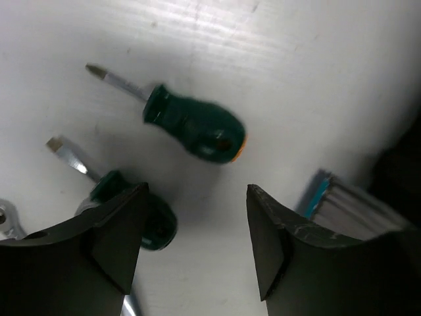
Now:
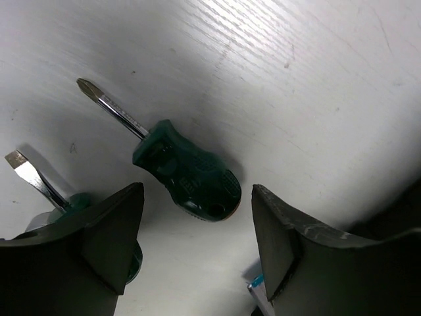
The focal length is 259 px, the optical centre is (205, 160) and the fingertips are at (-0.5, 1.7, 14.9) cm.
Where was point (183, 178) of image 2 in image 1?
[188, 127]
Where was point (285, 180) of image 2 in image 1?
[290, 119]
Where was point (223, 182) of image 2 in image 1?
[225, 123]
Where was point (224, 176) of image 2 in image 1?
[225, 119]
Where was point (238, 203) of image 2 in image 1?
[245, 140]
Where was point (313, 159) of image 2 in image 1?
[310, 92]
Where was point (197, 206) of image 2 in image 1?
[209, 149]
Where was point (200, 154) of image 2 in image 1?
[199, 104]
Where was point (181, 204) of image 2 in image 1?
[194, 152]
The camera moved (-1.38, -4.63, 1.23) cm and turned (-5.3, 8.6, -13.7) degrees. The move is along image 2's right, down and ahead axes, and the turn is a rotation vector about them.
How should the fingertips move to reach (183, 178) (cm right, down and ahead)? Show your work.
In image 1: (188, 127)
Lens distortion: small
Without the rotation = (188, 127) rotated by (5.3, -8.6, 13.7) degrees = (160, 94)
Parallax in y = 94 - 178 = -84 px
Pixels from centre = 94 - 160 = -66 px
Depth = (focal length * move down - pixels from centre * move ahead) / parallax = (259 * (-4.63) - (-66) * 1.23) / (-84) = (-1199.17 - (-81.18)) / (-84) = -1117.99 / (-84) = 13.3 cm
Right of the camera = (x - centre x) * depth / focal length = (183 - 205) * 13.3 / 259 = -1.1 cm
Down from the camera = (y - centre y) * depth / focal length = (178 - 160) * 13.3 / 259 = 0.9 cm
From the fingertips = (right, down, depth) - fingertips = (-1.1, 0.9, 13.3) - (-0.5, 1.7, 14.9) = (-0.6, -0.8, -1.6) cm
Is that point where the fingertips would close? maybe
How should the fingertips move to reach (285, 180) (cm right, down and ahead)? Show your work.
In image 1: (290, 119)
Lens distortion: small
Without the rotation = (290, 119) rotated by (5.3, -8.6, 13.7) degrees = (260, 113)
Parallax in y = 113 - 180 = -67 px
Pixels from centre = 113 - 160 = -47 px
Depth = (focal length * move down - pixels from centre * move ahead) / parallax = (259 * (-4.63) - (-47) * 1.23) / (-67) = (-1199.17 - (-57.81)) / (-67) = -1141.36 / (-67) = 17.0 cm
Right of the camera = (x - centre x) * depth / focal length = (285 - 205) * 17.0 / 259 = 5.3 cm
Down from the camera = (y - centre y) * depth / focal length = (180 - 160) * 17.0 / 259 = 1.3 cm
From the fingertips = (right, down, depth) - fingertips = (5.3, 1.3, 17.0) - (-0.5, 1.7, 14.9) = (5.8, -0.4, 2.1) cm
Is that point where the fingertips would close? no
